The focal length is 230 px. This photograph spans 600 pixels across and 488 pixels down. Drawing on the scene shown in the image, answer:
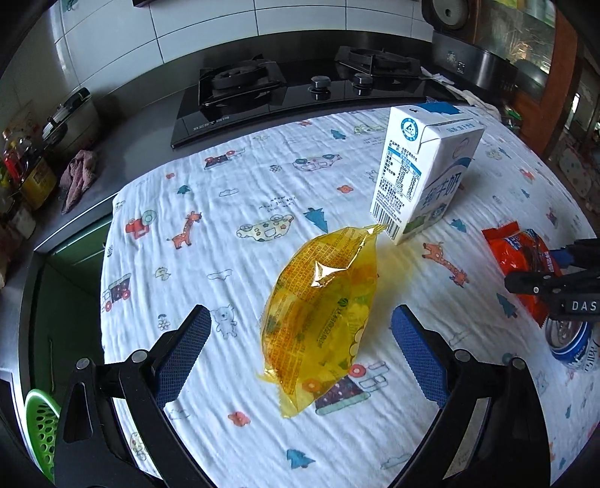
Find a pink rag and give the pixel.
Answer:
(79, 176)

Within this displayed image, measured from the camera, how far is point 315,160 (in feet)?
0.836

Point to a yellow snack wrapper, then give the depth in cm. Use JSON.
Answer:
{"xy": [323, 308], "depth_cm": 11.7}

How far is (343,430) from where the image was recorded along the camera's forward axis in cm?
11.1

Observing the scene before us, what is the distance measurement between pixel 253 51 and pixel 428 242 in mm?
775

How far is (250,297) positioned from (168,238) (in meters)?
0.112

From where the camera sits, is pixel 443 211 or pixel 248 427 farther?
pixel 443 211

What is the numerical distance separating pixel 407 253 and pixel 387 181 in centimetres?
6.3

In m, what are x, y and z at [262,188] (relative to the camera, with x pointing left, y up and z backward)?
(0.041, 0.056, -0.233)

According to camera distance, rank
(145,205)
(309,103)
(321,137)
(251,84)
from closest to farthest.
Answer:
(145,205)
(321,137)
(309,103)
(251,84)

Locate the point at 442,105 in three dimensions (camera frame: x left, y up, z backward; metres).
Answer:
(-0.100, 0.098, -0.122)

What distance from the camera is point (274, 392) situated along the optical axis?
12.9cm

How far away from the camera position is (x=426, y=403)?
0.113 meters

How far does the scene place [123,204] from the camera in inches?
9.44

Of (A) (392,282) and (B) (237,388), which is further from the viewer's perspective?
(A) (392,282)

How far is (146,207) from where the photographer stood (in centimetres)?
23.1

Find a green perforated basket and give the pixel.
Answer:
(41, 428)

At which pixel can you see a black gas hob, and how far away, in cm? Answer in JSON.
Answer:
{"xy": [285, 86], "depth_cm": 44.5}

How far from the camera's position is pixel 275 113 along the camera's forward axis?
1.172 ft

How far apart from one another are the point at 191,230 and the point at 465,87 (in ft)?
2.691

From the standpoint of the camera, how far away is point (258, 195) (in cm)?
22.7
